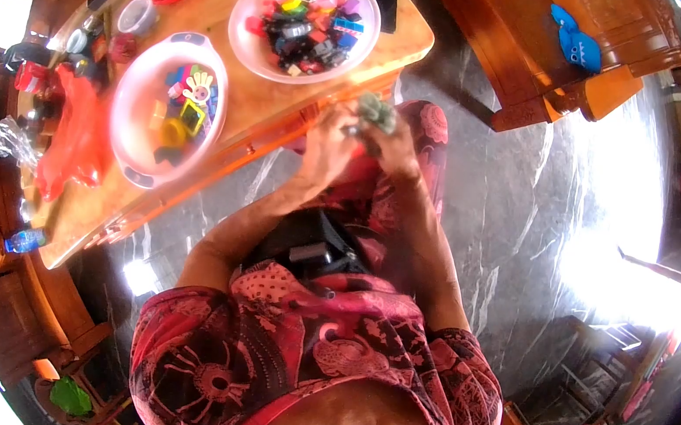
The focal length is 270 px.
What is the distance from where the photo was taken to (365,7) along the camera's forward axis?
41.7 cm

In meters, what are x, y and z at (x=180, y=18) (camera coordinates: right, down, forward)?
(-0.410, -0.502, 0.467)

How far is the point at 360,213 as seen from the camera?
48.3 cm

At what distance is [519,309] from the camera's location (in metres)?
1.285

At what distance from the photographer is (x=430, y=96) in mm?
1063

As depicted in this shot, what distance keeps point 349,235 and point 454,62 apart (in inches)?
43.48

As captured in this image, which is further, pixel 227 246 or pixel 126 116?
pixel 126 116

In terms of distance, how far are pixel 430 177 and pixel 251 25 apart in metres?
0.455

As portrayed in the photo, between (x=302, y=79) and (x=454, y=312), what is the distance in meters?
0.452

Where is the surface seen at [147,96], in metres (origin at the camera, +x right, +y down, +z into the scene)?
(-0.407, -0.243, 0.422)

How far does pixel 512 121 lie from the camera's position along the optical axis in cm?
95.5

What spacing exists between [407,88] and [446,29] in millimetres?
401

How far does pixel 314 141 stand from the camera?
1.146ft

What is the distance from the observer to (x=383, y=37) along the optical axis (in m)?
0.491

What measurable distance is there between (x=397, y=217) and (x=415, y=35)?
1.345 feet

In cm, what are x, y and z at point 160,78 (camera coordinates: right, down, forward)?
(-38.5, -28.6, 42.9)

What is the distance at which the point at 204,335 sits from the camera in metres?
0.195

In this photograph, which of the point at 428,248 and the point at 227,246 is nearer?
the point at 227,246

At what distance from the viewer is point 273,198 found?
1.212ft

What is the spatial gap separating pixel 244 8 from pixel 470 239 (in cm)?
123.6
